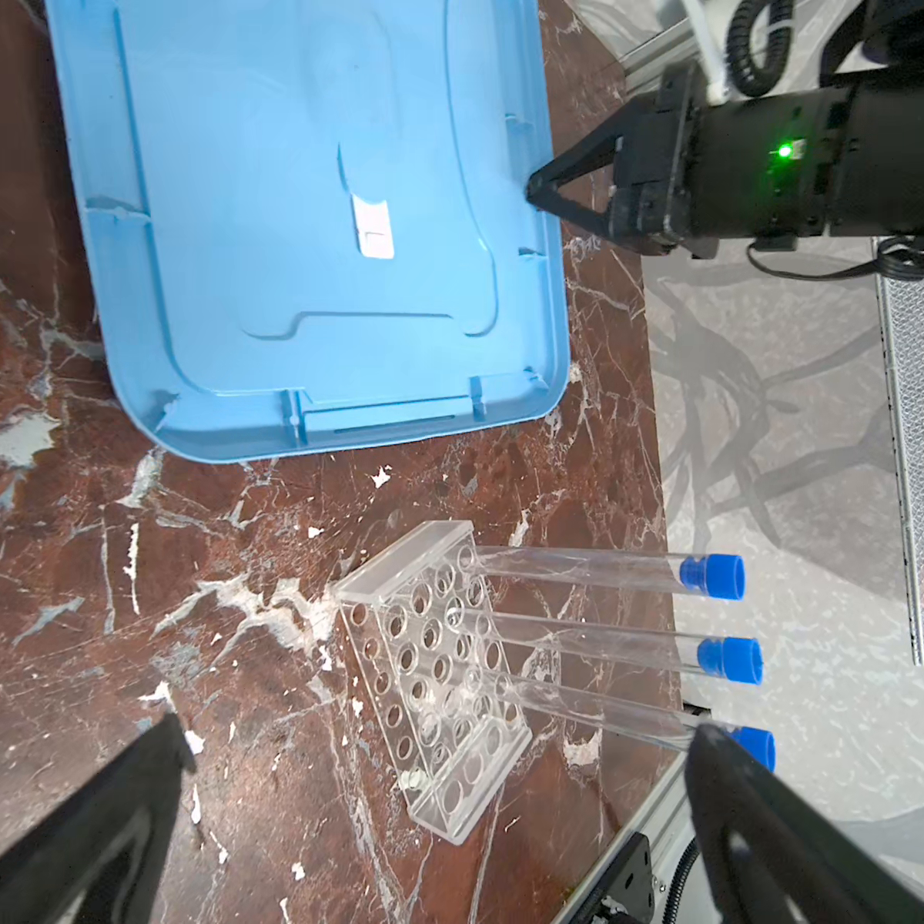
The blue lid near 323,252 lies ahead of the gripper tips, along the gripper axis, by 21 centimetres.
In the tool frame, the up-or-down offset from the tool line to the blue lid near 323,252 is 6 centimetres up.
Aligning the TCP with the blue lid near 323,252 requires a shift to the left.
